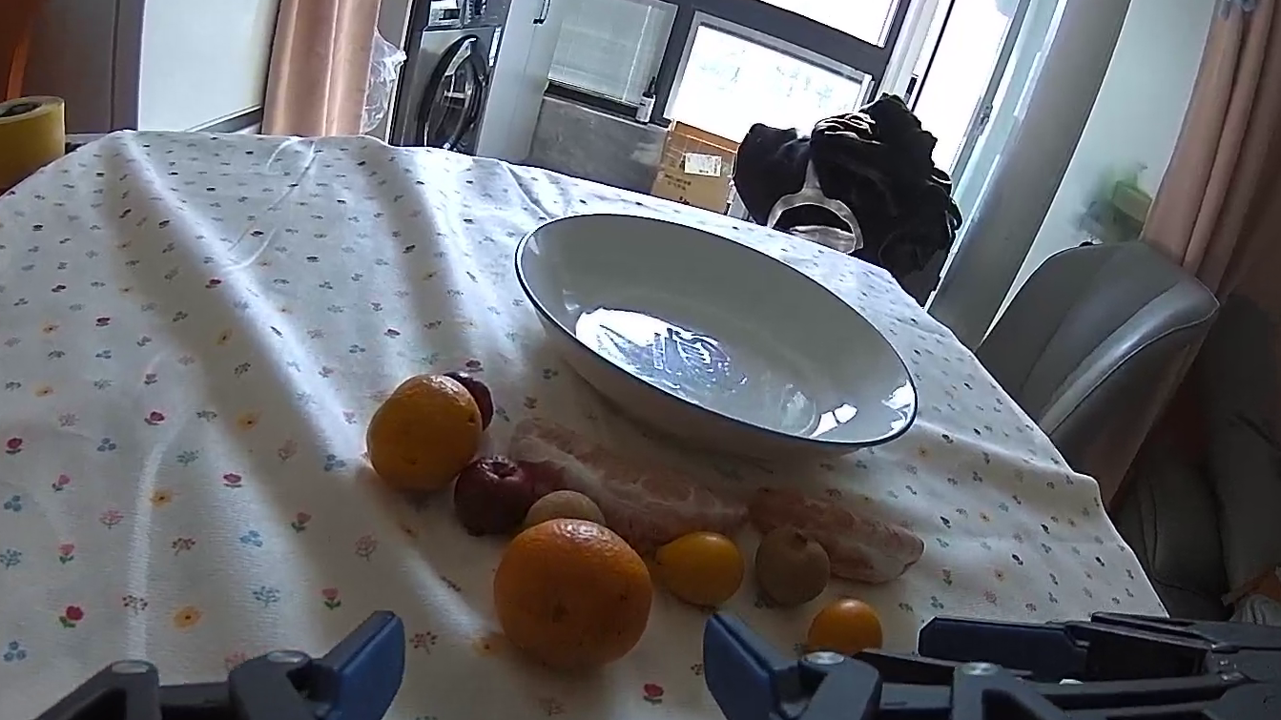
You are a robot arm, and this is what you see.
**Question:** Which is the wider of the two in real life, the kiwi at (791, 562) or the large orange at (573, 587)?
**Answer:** the large orange

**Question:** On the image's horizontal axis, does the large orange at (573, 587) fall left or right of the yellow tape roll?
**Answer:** right

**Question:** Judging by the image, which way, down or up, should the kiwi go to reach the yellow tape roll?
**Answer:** up

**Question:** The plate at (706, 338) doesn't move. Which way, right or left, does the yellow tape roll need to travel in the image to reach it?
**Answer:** right

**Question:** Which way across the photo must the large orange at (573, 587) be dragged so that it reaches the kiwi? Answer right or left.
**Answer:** right

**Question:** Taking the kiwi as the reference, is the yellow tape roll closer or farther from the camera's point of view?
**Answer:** farther

